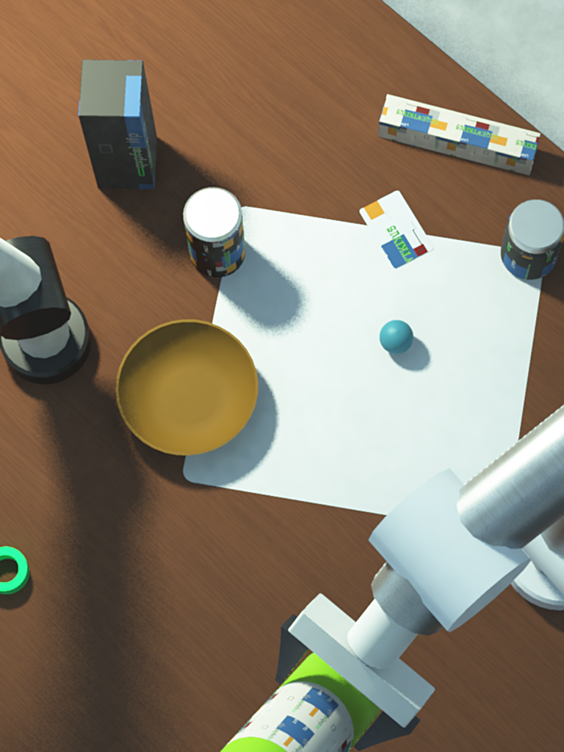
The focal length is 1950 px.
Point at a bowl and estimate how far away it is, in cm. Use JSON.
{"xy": [186, 387], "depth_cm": 225.4}
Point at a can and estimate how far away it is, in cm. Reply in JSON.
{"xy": [214, 232], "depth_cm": 218.6}
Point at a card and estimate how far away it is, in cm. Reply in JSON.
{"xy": [396, 229], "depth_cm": 231.4}
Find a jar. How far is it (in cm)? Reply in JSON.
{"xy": [532, 239], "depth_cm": 220.5}
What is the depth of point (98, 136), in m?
2.20
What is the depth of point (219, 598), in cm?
218.2
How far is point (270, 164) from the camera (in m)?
2.34
